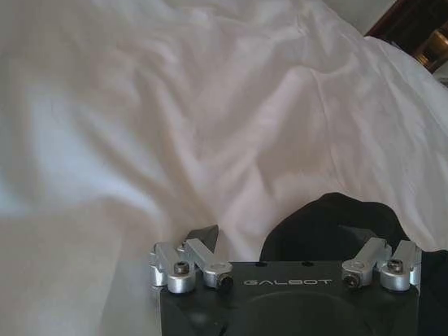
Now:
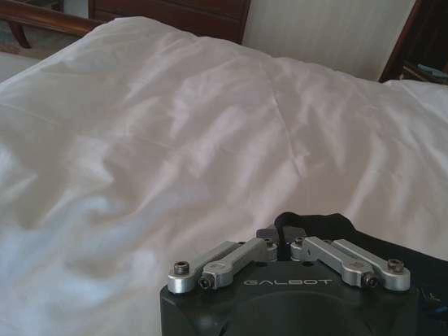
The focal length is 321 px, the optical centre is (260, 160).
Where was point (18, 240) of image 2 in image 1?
out of view
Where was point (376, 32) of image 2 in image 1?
[367, 2]
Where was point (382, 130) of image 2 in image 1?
[359, 52]
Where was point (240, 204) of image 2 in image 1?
[261, 24]
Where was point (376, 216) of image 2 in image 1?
[346, 84]
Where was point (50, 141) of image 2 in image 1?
out of view
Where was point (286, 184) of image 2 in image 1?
[292, 33]
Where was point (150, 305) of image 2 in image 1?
[205, 34]
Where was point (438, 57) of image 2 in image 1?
[408, 47]
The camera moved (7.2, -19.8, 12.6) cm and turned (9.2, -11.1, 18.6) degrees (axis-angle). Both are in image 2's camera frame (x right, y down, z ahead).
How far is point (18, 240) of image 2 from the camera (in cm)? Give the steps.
Match in image 1: out of view, so can't triangulate
Depth by eye ≈ 28.0 cm
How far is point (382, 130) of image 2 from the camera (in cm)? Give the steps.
Match in image 1: (359, 52)
Lens distortion: small
With the camera's turn undone = (359, 52) rotated by (-9.2, 11.1, -18.6) degrees = (391, 65)
Disparity in y = 65 − 130 = -65 px
Pixels from centre = 65 − 160 = -95 px
Depth = (focal length × move down − pixels from centre × move ahead) / disparity = (321 × (-19.8) − (-95) × 12.6) / (-65) = (-6355.8 − (-1197)) / (-65) = -5158.8 / (-65) = 79.4 cm
